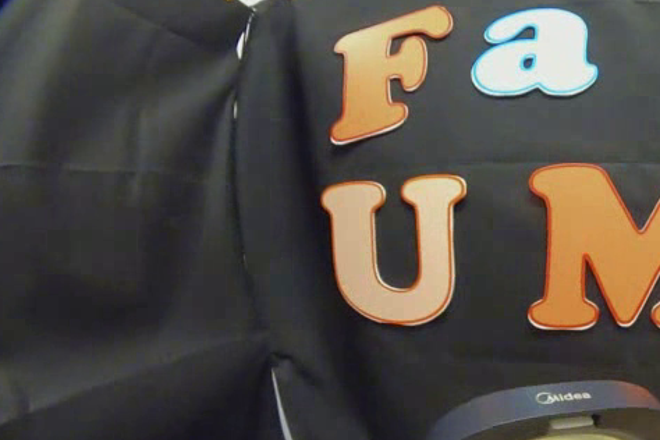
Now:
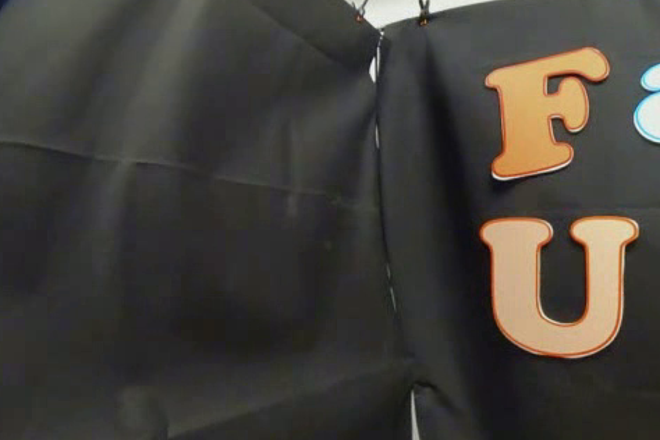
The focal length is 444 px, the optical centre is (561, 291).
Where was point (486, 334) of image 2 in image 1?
[335, 303]
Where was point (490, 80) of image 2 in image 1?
[339, 46]
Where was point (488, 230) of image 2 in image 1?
[327, 196]
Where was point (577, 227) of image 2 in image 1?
[407, 188]
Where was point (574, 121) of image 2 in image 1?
[411, 80]
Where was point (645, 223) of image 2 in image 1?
[475, 180]
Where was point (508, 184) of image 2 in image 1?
[346, 148]
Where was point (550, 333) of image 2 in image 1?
[388, 299]
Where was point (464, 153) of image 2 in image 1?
[312, 121]
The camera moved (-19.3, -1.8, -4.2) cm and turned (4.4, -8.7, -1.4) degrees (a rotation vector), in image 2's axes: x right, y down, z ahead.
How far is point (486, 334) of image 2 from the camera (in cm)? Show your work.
In image 1: (335, 303)
Lens distortion: too large to triangulate
Depth by eye ≈ 99.5 cm
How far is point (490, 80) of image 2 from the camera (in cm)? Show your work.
In image 1: (339, 46)
Lens distortion: too large to triangulate
Depth by eye ≈ 91.1 cm
